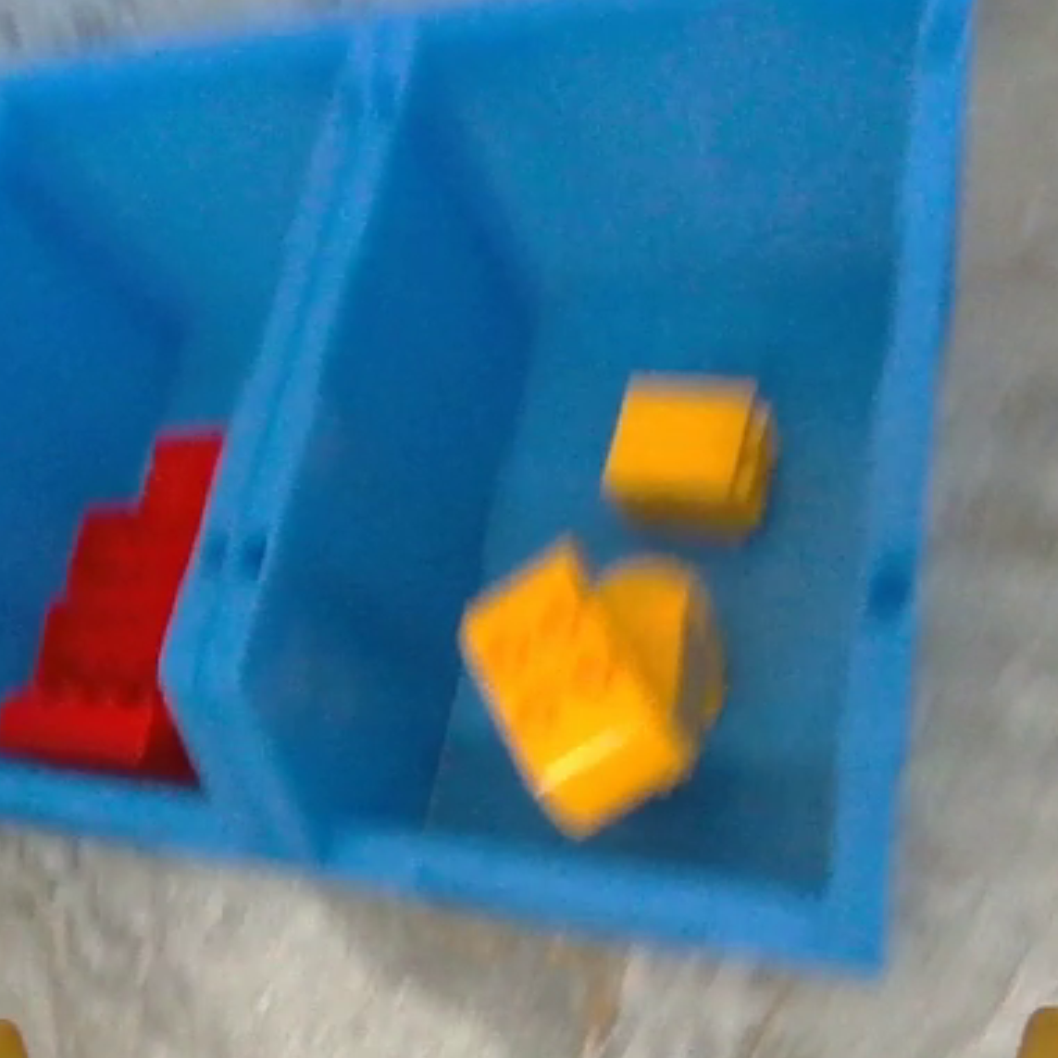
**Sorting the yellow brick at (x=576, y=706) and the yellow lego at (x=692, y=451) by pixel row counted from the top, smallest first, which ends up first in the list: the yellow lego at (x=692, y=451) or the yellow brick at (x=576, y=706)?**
The yellow lego

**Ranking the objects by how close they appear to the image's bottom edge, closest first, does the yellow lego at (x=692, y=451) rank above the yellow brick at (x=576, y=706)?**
No

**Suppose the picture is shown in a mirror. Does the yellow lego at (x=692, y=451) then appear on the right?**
No

